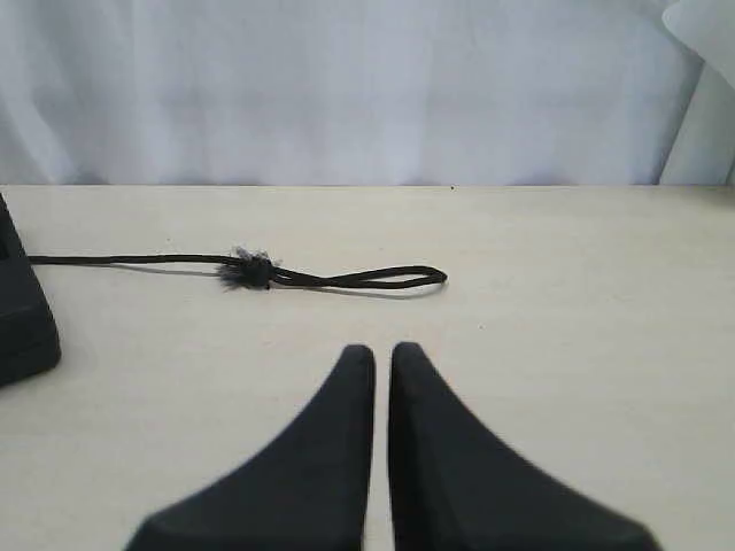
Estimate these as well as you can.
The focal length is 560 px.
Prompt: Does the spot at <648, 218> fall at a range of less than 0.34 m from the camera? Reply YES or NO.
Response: NO

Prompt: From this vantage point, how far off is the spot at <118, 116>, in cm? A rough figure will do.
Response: 68

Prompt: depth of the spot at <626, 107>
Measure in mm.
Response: 691

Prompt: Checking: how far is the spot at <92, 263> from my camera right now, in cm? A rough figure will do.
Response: 55

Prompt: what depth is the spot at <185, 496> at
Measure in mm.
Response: 332

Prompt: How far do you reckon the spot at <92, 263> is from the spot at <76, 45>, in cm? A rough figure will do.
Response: 26

